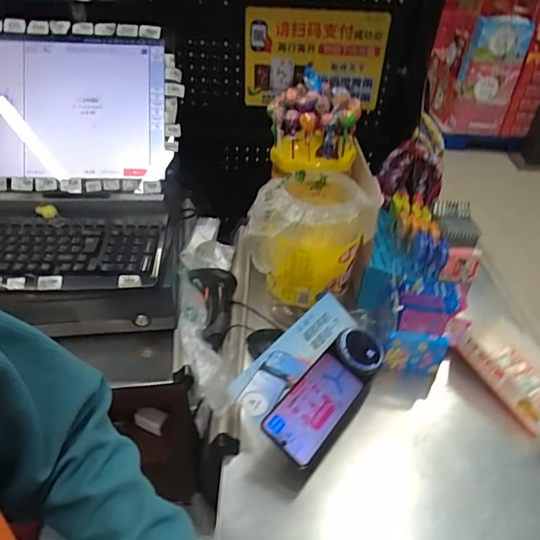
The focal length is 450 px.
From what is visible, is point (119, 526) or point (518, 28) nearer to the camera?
point (119, 526)

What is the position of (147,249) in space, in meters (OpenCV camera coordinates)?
(-0.191, -0.032, 0.708)

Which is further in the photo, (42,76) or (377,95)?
(377,95)

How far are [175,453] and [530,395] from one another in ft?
1.851

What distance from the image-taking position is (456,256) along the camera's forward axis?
0.857 metres

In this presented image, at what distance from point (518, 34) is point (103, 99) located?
2.454m

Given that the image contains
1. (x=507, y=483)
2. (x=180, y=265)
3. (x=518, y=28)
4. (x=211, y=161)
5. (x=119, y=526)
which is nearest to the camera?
(x=119, y=526)

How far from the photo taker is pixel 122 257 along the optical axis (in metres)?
0.690

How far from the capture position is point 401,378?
2.349 feet

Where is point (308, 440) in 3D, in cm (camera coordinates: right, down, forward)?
(4.6, 20.7, 55.1)

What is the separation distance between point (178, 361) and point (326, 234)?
292 mm

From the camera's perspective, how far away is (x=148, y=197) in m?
0.757

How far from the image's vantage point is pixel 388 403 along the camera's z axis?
669mm

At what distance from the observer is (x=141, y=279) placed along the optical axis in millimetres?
668

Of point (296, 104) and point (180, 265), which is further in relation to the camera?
point (180, 265)

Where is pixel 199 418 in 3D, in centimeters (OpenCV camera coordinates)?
(-10.6, 22.3, 68.1)

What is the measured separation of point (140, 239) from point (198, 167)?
21.22 inches

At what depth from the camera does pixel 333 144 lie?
0.733m

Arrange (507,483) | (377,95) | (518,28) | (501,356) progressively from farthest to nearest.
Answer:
(518,28) > (377,95) > (501,356) > (507,483)

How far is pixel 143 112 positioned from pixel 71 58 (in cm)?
14.1

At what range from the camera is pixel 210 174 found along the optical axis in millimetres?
1219

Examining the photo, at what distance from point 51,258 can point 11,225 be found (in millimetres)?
112

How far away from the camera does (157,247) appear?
2.353 feet
